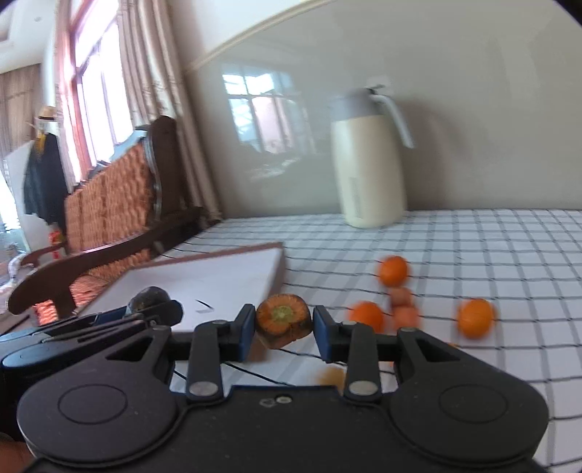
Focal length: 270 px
Figure out whether pixel x=91, y=220 or pixel x=180, y=127 is nearer the camera.
pixel x=180, y=127
Figure out whether pixel x=164, y=356 or pixel x=385, y=177 is nearer the camera.
pixel x=164, y=356
Figure out whether pixel x=81, y=177 or pixel x=156, y=284 is nearer the camera.
pixel x=156, y=284
